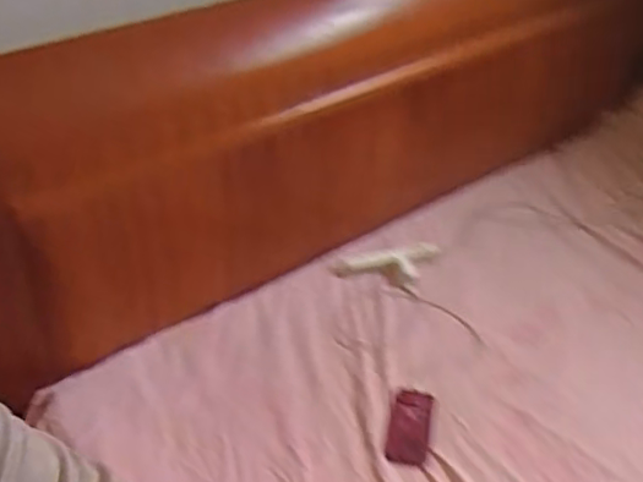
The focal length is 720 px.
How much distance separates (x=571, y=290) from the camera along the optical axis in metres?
1.49

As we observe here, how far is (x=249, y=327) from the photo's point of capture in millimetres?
1355

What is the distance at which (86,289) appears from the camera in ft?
3.51

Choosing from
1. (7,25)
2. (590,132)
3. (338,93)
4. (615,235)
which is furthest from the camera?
(590,132)

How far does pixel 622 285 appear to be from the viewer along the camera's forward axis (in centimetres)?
151.4

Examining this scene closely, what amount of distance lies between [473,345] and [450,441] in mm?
217

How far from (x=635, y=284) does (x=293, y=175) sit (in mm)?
758

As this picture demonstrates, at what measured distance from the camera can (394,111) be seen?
1.38 metres

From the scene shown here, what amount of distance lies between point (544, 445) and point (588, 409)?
12.2 cm

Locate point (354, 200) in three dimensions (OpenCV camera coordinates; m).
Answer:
(0.072, -0.090, 1.571)

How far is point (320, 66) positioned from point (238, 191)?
0.909ft

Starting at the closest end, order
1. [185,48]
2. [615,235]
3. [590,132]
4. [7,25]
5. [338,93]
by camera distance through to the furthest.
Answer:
[7,25] → [185,48] → [338,93] → [615,235] → [590,132]

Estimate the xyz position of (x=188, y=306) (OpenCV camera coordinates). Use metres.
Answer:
(-0.285, 0.140, 1.529)

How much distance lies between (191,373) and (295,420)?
0.21 metres

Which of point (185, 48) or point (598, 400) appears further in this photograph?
point (598, 400)

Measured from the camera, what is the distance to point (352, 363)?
1344 millimetres

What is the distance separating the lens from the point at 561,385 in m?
1.32

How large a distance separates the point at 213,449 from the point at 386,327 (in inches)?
16.29

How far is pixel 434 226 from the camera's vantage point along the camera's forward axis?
1.62 metres

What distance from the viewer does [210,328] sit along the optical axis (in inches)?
53.07

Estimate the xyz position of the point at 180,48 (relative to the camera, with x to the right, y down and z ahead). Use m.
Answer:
(-0.227, -0.310, 1.151)

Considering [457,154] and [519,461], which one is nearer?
[519,461]

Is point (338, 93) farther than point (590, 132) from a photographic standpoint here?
No
